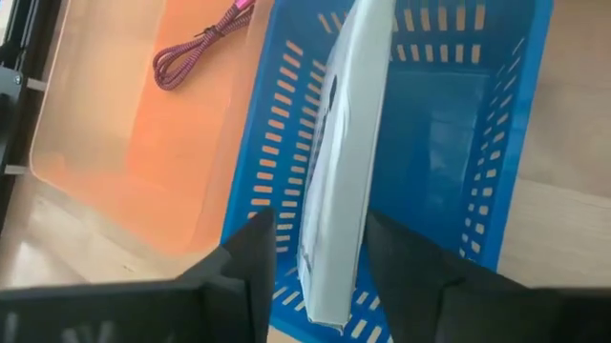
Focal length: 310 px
Need the vertical delta between the gripper's pointing axis and the white card at (346, 151) in tool coordinates.
Answer: 2.9cm up
If I'm looking through this camera, how far away is the white card at (346, 151)?
Answer: 9.1cm
